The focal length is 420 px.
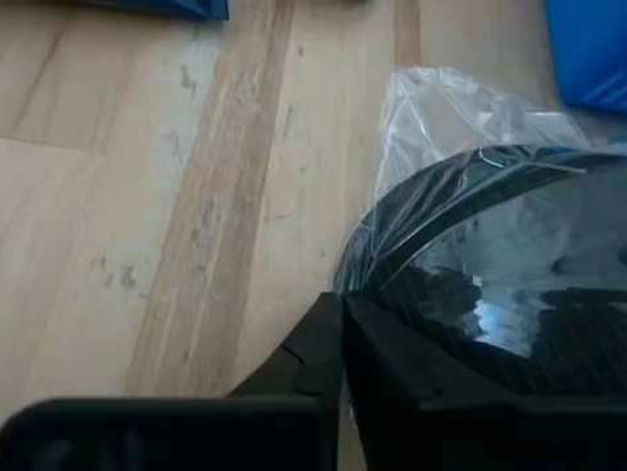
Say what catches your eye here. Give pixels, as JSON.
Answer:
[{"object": "clear packet", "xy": [491, 144]}]

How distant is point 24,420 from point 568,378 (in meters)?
0.105

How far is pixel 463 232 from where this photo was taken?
110 millimetres

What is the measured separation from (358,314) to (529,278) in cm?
4.7

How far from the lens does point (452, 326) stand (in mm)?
103

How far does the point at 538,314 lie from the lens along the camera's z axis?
10.3 cm

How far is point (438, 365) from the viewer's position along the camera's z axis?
68mm

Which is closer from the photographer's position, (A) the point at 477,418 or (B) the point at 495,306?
(A) the point at 477,418

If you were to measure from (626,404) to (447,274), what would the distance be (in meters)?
0.072

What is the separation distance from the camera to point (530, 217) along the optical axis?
0.110 meters

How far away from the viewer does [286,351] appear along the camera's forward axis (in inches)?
2.83

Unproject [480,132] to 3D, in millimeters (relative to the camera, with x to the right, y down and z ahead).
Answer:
(55, -34, 141)

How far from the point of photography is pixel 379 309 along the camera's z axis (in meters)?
0.094

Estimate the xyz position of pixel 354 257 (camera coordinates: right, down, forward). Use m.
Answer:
(0.011, 0.006, 0.118)

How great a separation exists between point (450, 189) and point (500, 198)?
13mm

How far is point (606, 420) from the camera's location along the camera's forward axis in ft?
0.114

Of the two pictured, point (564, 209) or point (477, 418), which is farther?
point (564, 209)

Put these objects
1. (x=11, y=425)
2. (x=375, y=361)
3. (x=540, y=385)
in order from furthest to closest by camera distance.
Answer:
(x=540, y=385) → (x=375, y=361) → (x=11, y=425)
